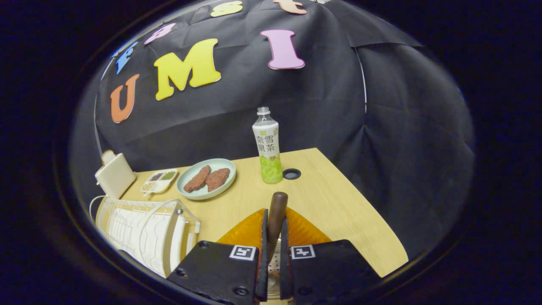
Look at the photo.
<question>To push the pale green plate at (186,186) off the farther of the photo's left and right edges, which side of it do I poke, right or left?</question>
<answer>left</answer>
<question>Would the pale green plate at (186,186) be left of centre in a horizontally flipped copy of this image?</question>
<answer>no</answer>
